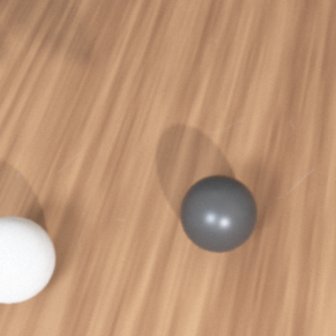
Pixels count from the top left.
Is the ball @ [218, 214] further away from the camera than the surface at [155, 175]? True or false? False.
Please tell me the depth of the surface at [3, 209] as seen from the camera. 15.7 in.
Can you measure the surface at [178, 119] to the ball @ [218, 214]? 4.1 in.
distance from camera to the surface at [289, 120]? 15.9 in.
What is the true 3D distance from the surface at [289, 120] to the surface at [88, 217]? 5.1 in.
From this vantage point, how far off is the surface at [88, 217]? 15.2 in.
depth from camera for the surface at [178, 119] 16.5 in.
